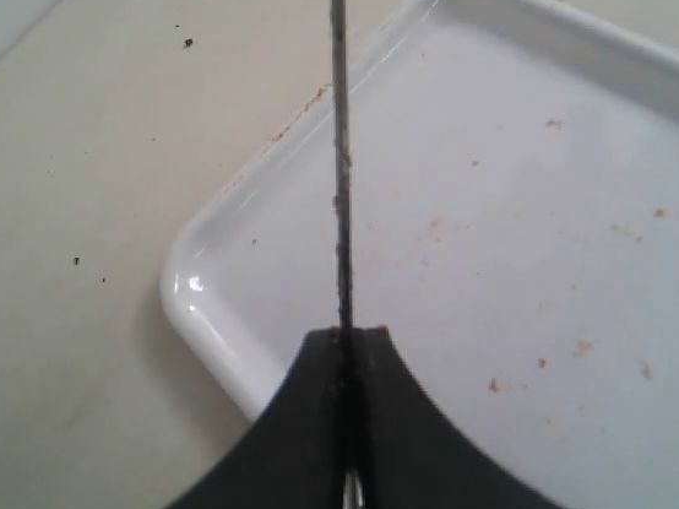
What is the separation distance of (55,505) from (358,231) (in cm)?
14.9

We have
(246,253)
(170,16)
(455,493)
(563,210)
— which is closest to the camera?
(455,493)

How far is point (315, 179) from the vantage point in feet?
0.810

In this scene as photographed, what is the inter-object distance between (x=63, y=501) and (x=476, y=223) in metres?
0.180

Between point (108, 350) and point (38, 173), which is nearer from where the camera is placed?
point (108, 350)

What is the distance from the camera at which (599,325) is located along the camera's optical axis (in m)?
0.194

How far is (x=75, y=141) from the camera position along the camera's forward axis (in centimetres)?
30.0

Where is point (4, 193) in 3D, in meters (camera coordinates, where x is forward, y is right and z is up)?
(0.300, -0.166, 0.031)

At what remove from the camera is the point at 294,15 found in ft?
0.953

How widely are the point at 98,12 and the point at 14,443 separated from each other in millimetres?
230

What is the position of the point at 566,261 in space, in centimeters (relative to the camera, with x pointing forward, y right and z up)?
(20.4, 7.6, -0.2)

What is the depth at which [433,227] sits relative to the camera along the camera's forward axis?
22.3 centimetres

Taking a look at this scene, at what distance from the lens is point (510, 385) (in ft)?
0.638

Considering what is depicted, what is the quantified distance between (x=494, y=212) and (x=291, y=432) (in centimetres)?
15.5

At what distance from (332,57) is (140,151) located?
0.101 meters

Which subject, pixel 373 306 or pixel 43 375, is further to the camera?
pixel 43 375

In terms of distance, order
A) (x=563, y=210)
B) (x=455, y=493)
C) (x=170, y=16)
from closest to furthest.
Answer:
(x=455, y=493) → (x=563, y=210) → (x=170, y=16)

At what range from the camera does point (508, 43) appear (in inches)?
9.68

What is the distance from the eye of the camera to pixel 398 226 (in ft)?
0.746

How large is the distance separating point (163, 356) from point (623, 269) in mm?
168

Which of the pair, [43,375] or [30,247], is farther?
[30,247]

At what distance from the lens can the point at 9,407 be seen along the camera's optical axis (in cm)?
25.0

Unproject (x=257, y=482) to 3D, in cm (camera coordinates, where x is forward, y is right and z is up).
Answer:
(7.1, -0.9, -2.6)
